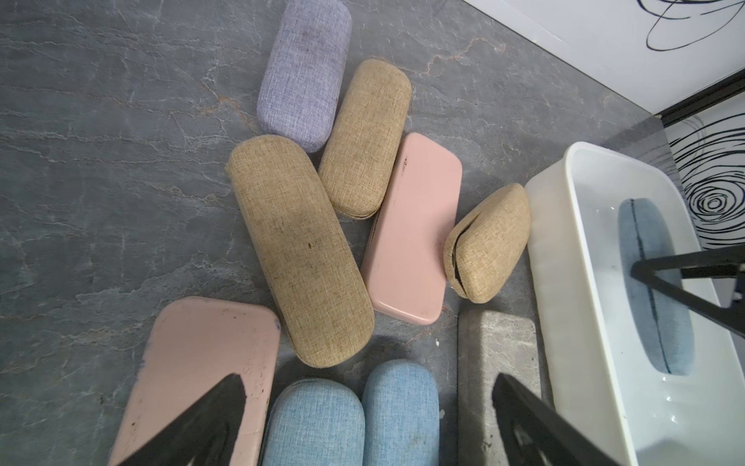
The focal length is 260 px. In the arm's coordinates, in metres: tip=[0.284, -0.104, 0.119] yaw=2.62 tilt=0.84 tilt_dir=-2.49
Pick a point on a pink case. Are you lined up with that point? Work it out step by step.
Pink case: pixel (402, 270)
Spot straight below the gripper: (319, 354)
Gap right in the image ≈ 0.064 m
Gap up in the image ≈ 0.054 m
Image right, in the arm's axes = (cos(yaw), sin(yaw)) = (cos(2.62), sin(2.62)) = (-0.867, 0.498)
Image up, in the arm's axes = (-sin(yaw), cos(yaw)) = (-0.498, -0.867)
Move = gap right × image right + gap up × image up = 0.064 × (-0.867, 0.498) + 0.054 × (-0.498, -0.867) = (-0.082, -0.015) m
Goal = tip + move = (0.284, -0.104) + (-0.082, -0.015) = (0.202, -0.119) m
Distance to move = √((-0.082)² + (-0.015)²) = 0.083 m
Lined up (within 0.02 m)? 0.083 ≥ 0.02, so no
